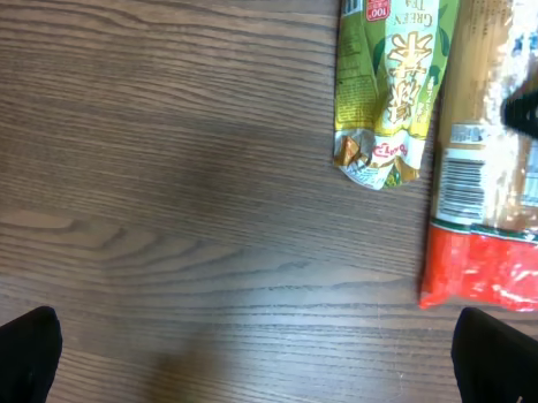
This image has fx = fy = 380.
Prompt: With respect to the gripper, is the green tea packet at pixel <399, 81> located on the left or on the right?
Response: Right

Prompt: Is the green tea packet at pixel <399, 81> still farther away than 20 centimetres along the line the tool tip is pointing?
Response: Nope

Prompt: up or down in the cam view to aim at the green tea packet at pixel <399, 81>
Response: Up

